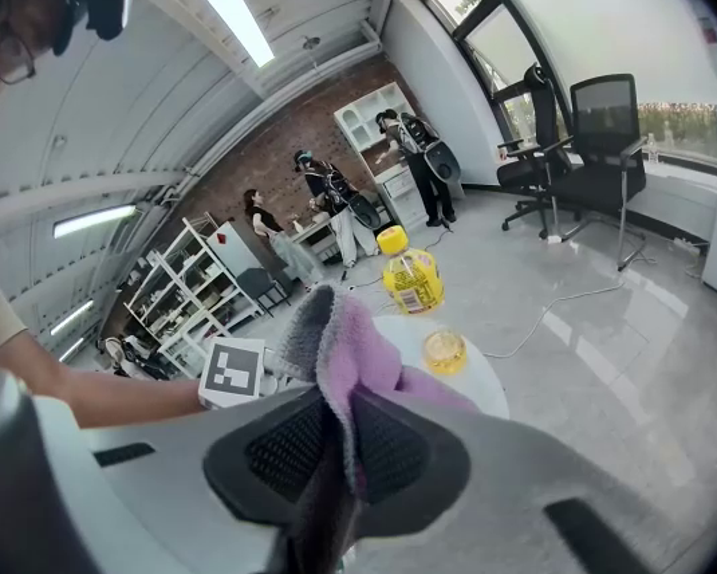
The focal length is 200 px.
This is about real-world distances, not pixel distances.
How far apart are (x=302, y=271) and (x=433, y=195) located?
7.104 ft

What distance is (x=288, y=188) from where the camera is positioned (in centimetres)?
300.7

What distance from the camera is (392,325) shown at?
42.2 centimetres

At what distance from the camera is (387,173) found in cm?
274.8

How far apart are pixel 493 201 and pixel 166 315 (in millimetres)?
6154

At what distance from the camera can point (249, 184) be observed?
9.516 feet

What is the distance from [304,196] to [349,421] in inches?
137.55

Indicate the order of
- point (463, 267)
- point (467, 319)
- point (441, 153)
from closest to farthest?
point (467, 319) < point (463, 267) < point (441, 153)

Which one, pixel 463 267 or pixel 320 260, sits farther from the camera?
pixel 320 260

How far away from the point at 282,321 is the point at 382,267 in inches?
61.16

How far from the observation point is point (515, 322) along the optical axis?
0.96 meters

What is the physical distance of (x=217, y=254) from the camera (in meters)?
2.76

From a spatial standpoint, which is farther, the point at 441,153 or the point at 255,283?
the point at 255,283

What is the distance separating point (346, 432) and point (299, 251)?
3059 mm

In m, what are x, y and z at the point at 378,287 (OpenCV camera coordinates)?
(0.200, 0.006, 2.003)

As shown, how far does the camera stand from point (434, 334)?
10.76 inches

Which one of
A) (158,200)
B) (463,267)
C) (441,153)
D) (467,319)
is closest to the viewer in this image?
(467,319)

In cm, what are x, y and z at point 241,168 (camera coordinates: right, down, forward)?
(-190.2, -199.0, 275.9)

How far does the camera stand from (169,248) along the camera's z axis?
2544 mm

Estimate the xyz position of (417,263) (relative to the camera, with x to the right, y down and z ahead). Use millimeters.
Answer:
(63, -25, 214)

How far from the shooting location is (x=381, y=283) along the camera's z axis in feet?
6.69

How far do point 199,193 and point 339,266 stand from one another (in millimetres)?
2925

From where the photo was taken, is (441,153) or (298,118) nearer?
(441,153)
